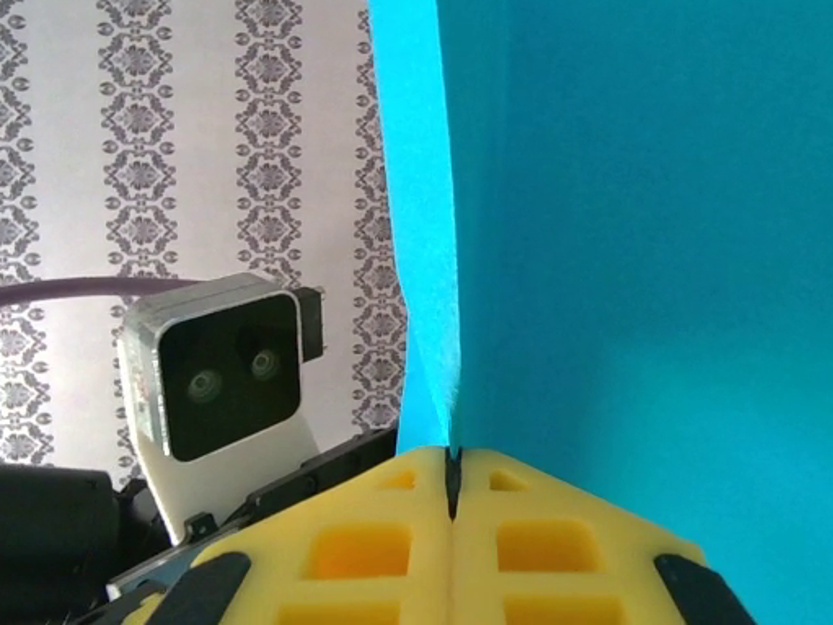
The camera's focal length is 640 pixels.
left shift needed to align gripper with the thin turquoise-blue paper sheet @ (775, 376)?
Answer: No.
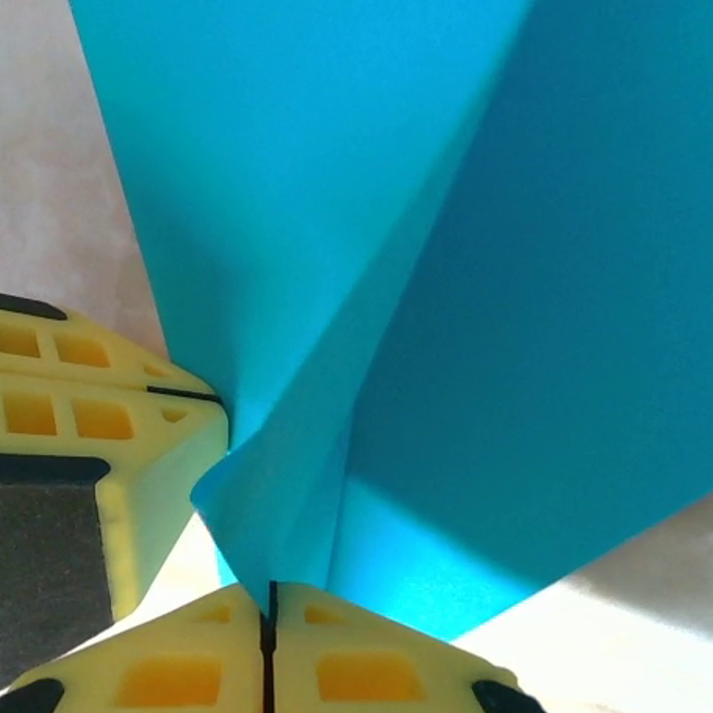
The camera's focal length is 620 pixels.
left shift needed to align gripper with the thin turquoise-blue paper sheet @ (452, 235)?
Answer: No.
